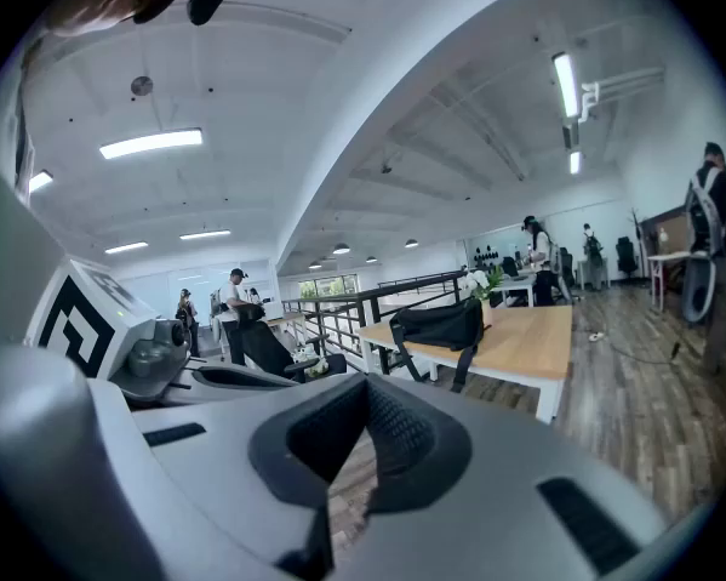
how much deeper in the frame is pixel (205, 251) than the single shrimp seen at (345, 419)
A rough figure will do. I can't tell, because I don't see any single shrimp.
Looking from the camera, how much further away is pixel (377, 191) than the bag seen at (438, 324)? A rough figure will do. 378 cm.
